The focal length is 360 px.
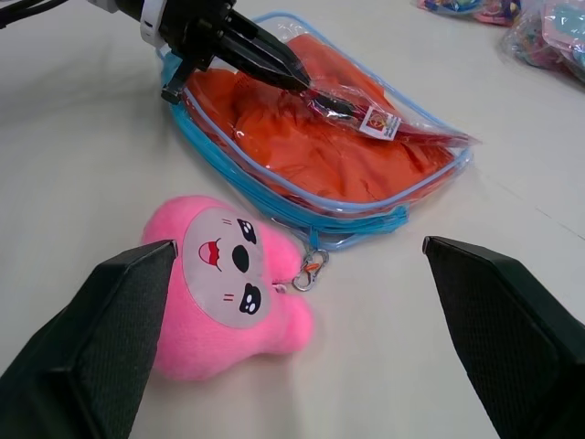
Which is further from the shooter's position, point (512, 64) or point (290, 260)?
point (512, 64)

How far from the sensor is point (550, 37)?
46.2 centimetres

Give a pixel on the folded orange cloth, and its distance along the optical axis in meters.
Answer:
[302, 145], 0.256 meters

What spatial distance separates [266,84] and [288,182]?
0.338ft

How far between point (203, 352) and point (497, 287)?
0.107 meters

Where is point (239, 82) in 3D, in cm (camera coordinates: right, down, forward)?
(-3.9, -10.8, 28.4)

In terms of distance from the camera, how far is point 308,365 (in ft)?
0.630

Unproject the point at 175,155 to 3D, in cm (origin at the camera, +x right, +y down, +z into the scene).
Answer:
(-8.2, -4.7, 26.6)

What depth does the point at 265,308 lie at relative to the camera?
16.1 cm

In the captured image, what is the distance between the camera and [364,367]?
0.196 meters

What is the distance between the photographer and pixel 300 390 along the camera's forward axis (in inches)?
7.25

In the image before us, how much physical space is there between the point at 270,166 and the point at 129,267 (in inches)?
6.69

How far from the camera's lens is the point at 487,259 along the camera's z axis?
7.6 cm

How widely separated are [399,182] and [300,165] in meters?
0.072

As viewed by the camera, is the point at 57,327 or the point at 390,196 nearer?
the point at 57,327

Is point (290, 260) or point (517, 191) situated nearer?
point (290, 260)

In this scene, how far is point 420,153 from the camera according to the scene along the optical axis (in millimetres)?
277

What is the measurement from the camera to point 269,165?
9.38 inches
